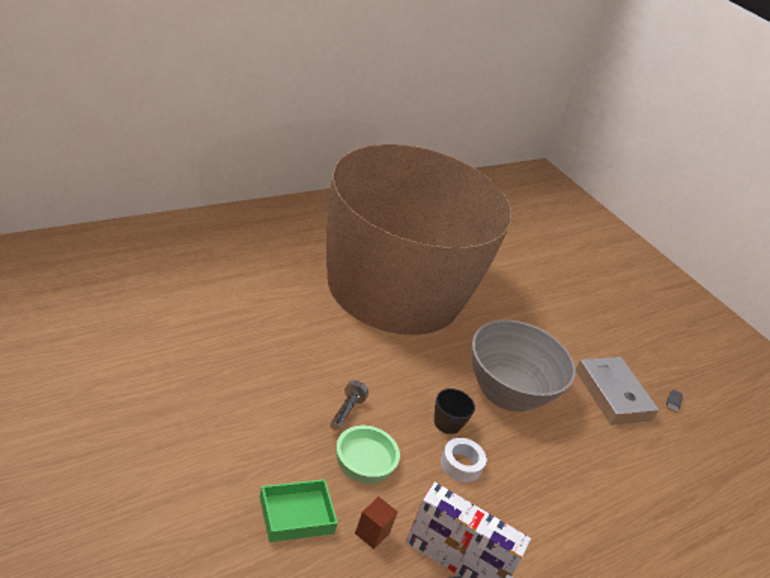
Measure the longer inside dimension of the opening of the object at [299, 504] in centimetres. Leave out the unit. 6
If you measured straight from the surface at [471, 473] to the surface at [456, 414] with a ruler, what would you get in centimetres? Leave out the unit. 10
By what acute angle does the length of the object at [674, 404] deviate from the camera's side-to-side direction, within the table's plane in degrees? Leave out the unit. 63
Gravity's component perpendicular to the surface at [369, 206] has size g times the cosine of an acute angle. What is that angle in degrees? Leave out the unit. 81
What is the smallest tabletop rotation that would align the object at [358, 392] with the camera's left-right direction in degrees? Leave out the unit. 68
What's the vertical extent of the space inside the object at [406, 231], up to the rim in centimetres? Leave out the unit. 16
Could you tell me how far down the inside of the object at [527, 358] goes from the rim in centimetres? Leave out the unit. 6
